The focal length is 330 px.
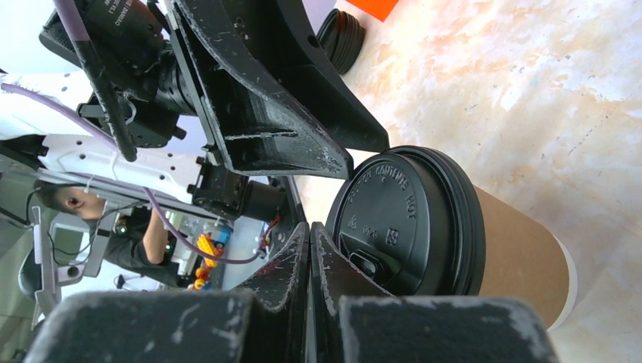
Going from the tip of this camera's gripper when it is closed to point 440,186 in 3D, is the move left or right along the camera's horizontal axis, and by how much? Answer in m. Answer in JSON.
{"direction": "right", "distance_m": 0.050}

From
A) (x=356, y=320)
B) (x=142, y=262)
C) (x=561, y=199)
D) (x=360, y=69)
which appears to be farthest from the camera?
(x=142, y=262)

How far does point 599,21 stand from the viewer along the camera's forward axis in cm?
17.9

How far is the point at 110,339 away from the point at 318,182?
442mm

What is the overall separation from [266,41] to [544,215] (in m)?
0.190

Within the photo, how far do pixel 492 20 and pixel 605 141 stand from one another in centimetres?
14.1

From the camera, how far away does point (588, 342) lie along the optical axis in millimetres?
143

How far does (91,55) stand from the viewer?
160 mm

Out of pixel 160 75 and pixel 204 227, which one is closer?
pixel 160 75

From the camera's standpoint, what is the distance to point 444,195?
0.123m

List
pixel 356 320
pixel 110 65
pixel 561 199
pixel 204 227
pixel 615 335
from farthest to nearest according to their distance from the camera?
1. pixel 204 227
2. pixel 110 65
3. pixel 561 199
4. pixel 615 335
5. pixel 356 320

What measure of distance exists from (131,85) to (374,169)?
203mm

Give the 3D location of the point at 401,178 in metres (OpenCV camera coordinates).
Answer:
(0.033, -0.002, 0.133)

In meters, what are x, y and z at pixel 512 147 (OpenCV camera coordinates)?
(0.121, -0.023, 0.205)

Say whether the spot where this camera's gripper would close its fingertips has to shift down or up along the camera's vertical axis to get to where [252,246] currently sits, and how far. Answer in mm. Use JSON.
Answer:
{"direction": "down", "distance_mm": 109}

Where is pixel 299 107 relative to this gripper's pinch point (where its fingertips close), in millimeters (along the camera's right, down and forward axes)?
(-7, -59, 15)

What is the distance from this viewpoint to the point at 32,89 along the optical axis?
32.3 cm

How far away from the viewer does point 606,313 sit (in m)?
0.141

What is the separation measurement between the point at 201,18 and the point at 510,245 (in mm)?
176

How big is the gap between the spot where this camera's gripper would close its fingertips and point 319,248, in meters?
0.040

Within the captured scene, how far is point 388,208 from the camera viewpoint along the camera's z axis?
0.136 metres

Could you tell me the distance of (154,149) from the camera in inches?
18.42

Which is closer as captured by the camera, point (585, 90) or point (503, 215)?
point (503, 215)

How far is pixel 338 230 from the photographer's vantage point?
0.165m

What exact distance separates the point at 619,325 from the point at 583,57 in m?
0.139

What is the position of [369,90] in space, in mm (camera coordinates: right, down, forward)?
(61, -117, 409)

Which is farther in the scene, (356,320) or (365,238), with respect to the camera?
(365,238)
